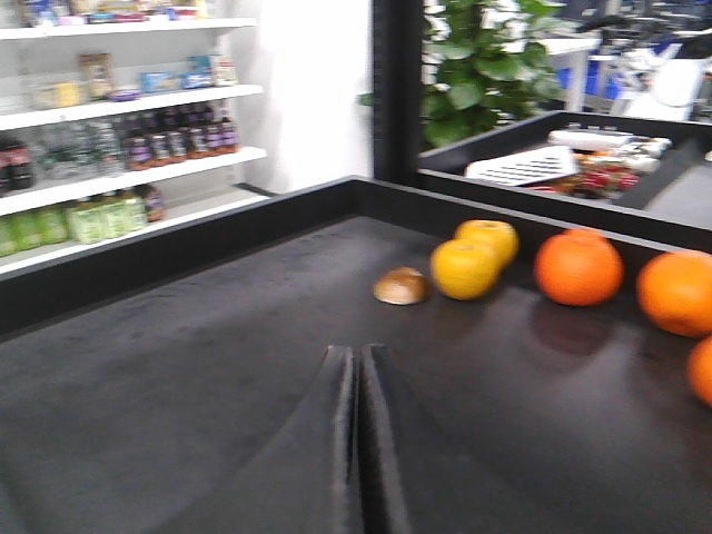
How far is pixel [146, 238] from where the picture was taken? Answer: About 0.795 meters.
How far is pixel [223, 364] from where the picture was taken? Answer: About 0.615 meters.
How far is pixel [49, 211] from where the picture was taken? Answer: About 2.320 meters.
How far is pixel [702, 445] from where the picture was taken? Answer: About 0.479 meters.
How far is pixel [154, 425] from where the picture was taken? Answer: About 0.526 meters.
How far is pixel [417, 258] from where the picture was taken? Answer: About 0.867 meters.
